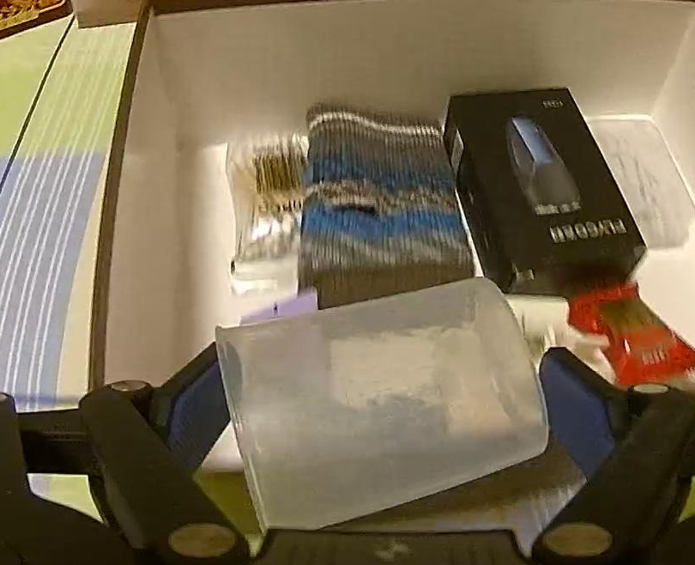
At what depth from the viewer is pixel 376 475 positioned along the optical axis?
0.133 metres

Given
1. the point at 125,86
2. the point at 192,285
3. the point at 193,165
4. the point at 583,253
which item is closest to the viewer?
the point at 125,86

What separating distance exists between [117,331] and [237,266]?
12.6 centimetres

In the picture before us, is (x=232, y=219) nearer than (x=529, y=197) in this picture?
No

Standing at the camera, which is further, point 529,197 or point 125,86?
point 529,197

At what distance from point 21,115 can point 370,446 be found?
15.73 inches

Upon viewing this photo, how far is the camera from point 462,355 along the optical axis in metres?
0.145

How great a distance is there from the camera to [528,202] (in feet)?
1.061

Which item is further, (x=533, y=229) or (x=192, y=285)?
(x=192, y=285)

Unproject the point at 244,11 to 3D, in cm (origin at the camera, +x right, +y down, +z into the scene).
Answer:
(-5.6, -14.2, 31.5)

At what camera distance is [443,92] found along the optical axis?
0.379 metres

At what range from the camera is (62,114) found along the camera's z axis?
0.412m

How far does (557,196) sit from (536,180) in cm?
1.5

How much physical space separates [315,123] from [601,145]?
0.592ft

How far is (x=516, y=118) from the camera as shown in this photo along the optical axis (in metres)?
0.355

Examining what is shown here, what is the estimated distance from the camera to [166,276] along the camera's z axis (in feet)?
1.043

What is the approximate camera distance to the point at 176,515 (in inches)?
2.72

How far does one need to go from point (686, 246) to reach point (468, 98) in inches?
6.61

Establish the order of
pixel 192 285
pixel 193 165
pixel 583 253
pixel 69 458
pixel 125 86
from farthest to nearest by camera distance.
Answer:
pixel 193 165
pixel 192 285
pixel 583 253
pixel 125 86
pixel 69 458

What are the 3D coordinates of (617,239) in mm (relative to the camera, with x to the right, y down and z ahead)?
(140, -20, 311)

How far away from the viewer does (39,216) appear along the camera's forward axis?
366 millimetres

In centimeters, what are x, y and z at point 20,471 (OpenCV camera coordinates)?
(-4.3, 2.6, 7.4)

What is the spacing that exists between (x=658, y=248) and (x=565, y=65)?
13.0 cm
